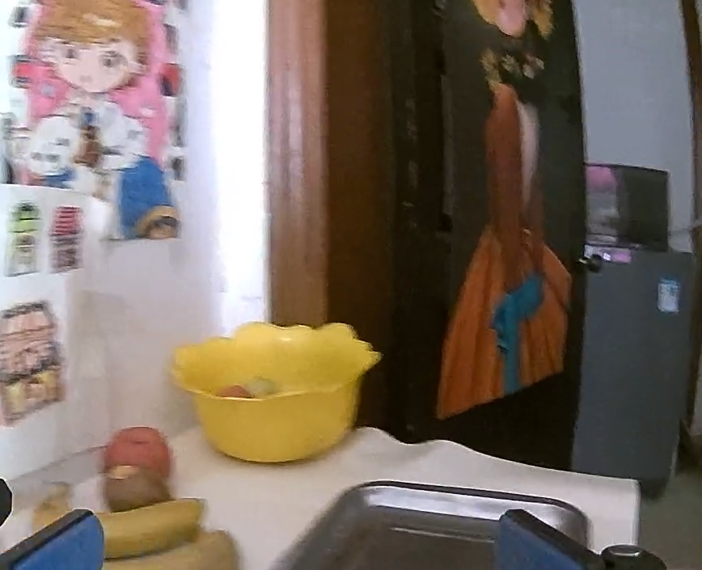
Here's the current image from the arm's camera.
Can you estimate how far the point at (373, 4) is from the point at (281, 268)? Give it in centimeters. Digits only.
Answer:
44.3
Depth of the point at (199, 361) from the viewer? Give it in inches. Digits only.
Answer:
26.0
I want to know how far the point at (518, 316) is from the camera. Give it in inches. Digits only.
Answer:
48.0
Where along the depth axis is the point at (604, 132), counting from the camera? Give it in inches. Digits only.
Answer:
89.0
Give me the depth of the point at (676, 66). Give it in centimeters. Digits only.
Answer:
212.4
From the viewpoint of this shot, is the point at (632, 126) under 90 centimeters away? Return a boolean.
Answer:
false
